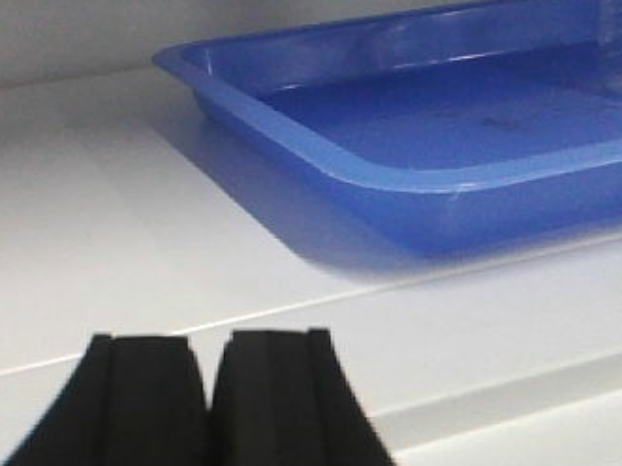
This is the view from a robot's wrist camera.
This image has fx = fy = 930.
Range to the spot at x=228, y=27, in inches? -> 24 in from the camera.
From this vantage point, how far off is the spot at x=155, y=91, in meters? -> It's 0.51 m away.
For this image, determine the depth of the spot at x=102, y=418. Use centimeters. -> Depth: 9 cm.
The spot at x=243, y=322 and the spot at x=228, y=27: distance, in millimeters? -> About 381 mm, straight-line.
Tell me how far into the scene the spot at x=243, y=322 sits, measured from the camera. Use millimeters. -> I'd say 255 mm.
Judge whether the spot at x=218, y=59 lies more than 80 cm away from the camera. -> no
